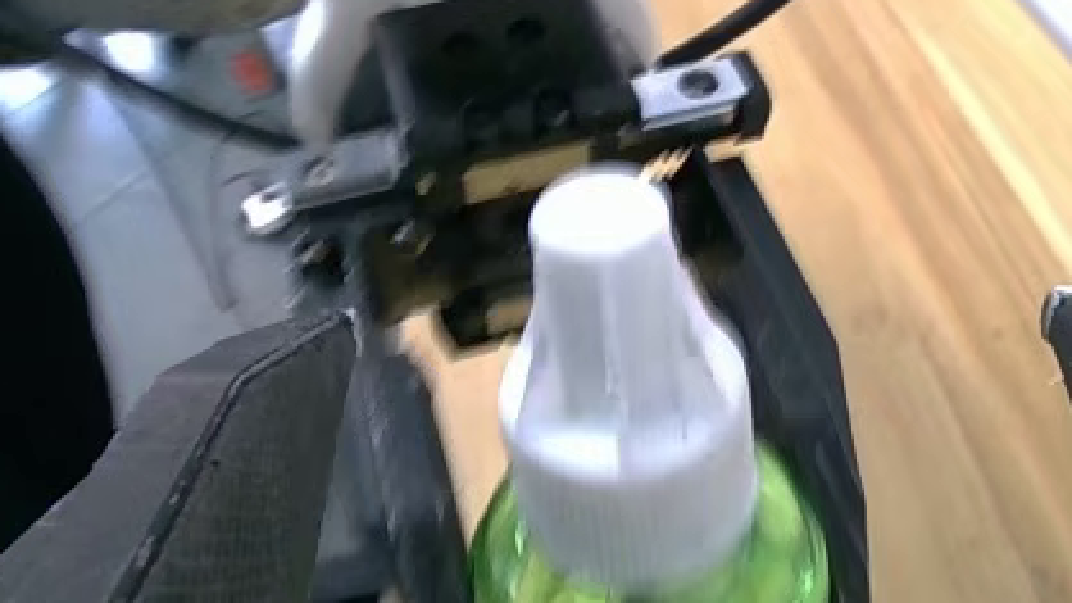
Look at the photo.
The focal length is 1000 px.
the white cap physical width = 1.0 in
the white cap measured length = 1.8 in
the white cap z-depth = 3.8 in
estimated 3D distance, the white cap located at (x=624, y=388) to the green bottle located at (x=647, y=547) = 0.8 in
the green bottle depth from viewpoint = 4.1 in
